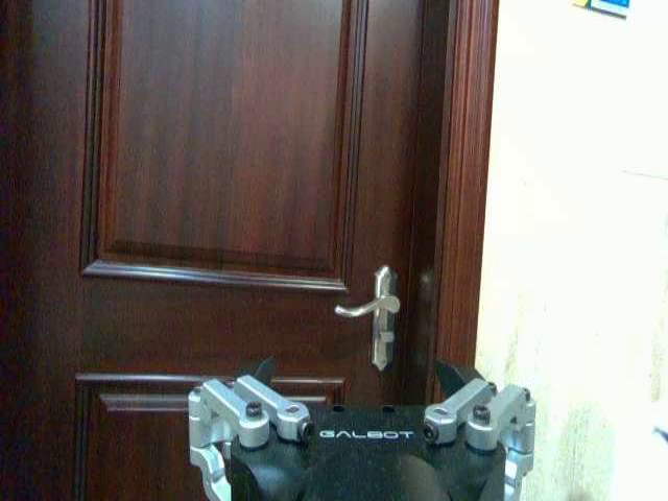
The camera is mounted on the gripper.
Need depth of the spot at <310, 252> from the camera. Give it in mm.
Roughly 614 millimeters.
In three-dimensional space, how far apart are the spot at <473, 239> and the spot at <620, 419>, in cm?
Roughly 40.9 centimeters.
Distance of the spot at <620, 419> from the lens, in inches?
Roughly 24.9 inches.
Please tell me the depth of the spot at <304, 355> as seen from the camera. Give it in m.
Roughly 0.616 meters.
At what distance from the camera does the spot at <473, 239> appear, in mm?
Roughly 545 millimeters.
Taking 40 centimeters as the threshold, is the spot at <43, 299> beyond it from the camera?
Yep.
